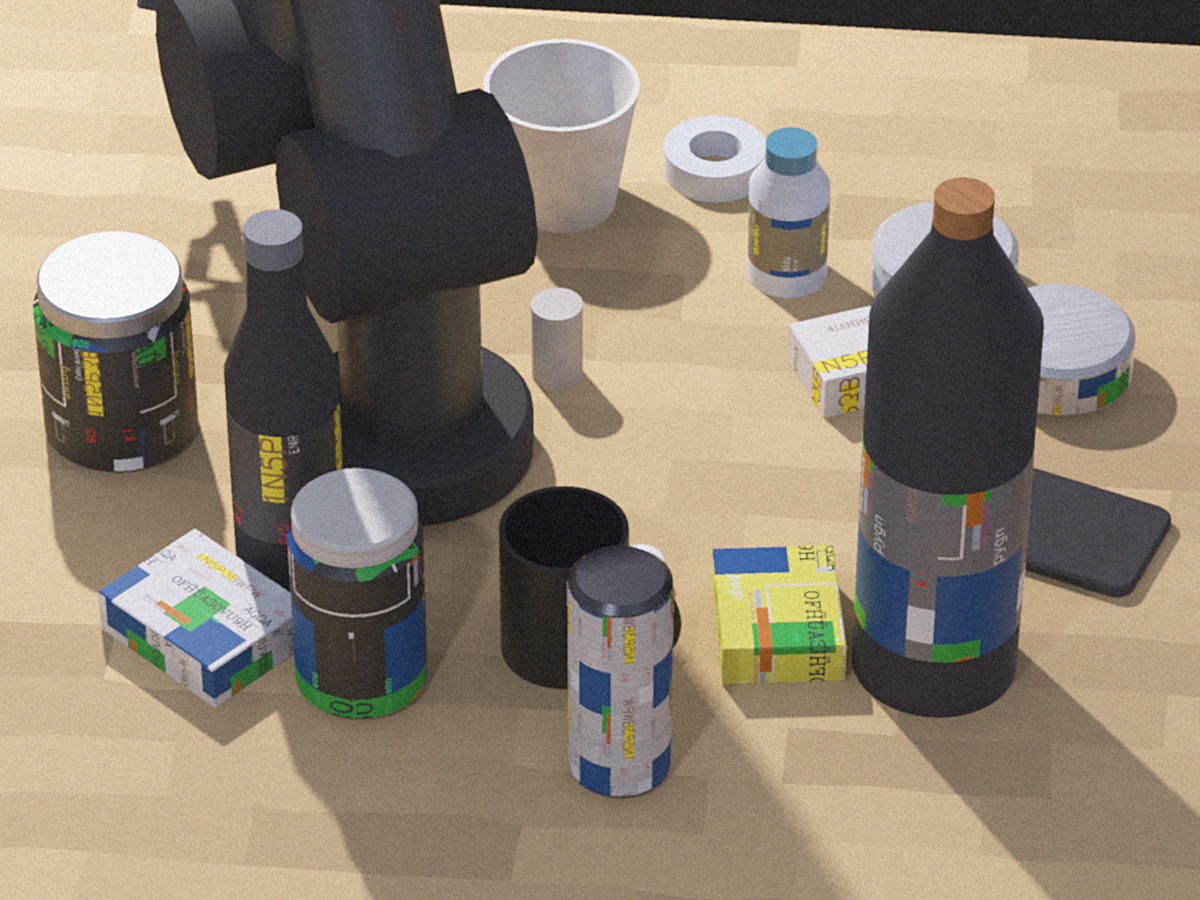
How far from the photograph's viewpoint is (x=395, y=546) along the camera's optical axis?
237.0cm

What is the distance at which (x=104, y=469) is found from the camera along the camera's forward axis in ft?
8.475

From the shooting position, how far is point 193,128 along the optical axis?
8.292 ft

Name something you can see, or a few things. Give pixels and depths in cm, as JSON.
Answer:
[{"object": "jar", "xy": [357, 593], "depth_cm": 237.6}, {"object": "cup", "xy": [568, 125], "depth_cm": 278.9}]

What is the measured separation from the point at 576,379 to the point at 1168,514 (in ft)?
1.140

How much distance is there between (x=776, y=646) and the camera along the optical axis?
8.025ft

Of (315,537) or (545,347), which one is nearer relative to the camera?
(315,537)

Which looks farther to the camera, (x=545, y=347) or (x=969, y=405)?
(x=545, y=347)

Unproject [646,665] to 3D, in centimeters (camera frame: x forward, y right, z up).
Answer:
(233.5, 2.3, -10.8)

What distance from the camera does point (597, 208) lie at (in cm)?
275.3

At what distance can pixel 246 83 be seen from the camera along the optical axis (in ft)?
8.132

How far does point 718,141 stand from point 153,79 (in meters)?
0.357

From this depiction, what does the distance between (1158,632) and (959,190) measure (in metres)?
0.335

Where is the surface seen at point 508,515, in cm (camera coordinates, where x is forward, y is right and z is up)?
(243.9, -4.8, -3.4)

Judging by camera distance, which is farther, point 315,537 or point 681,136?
point 681,136

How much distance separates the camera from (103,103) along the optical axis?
285.7 cm

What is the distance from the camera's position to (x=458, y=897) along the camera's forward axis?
234.2cm

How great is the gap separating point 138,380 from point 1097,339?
0.541 m
